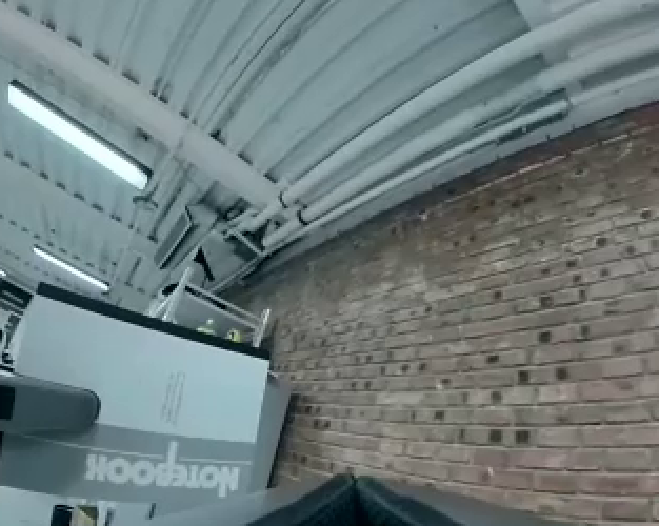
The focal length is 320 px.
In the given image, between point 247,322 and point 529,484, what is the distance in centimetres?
180.7

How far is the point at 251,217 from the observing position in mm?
2261

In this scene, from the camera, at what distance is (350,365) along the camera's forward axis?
1359 millimetres

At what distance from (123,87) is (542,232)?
2480 mm

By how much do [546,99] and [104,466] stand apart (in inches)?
63.05

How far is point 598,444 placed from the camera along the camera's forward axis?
0.53m

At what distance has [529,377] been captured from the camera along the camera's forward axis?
767mm

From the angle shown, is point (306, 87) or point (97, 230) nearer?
point (306, 87)

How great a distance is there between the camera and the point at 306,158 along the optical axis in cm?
215.9

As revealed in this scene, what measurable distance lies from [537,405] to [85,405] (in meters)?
0.96

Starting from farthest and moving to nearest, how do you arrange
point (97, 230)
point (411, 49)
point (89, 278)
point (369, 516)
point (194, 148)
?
point (89, 278)
point (97, 230)
point (194, 148)
point (411, 49)
point (369, 516)

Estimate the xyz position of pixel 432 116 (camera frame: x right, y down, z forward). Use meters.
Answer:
(0.448, -0.667, 1.350)

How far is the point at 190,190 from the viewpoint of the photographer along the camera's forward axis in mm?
2713

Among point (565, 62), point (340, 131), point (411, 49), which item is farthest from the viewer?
point (340, 131)

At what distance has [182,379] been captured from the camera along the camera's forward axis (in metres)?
0.23

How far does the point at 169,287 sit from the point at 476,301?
1.89 metres

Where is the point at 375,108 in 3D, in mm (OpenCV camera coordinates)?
(250, -883, 1744)

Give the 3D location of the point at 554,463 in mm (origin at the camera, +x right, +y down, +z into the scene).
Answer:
(567, 491, 584)

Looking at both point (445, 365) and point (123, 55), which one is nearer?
point (445, 365)

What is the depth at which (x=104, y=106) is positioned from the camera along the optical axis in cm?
206.9

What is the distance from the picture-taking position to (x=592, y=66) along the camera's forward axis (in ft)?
2.87

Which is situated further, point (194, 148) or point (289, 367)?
point (194, 148)

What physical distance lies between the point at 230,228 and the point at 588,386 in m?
2.58
